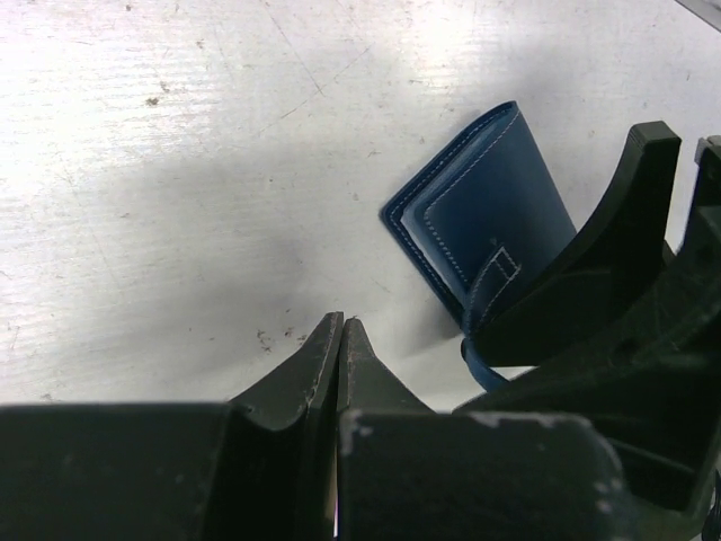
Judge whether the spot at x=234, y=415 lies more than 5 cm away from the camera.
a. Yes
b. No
b
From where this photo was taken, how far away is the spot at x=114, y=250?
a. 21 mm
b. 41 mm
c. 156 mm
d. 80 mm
c
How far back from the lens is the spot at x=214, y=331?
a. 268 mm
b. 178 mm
b
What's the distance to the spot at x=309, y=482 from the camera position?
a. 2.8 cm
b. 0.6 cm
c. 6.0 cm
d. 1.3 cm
c
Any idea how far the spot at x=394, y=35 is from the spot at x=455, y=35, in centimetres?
3.0 cm.
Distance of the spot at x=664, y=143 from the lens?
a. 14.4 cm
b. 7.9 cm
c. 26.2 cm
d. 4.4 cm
a
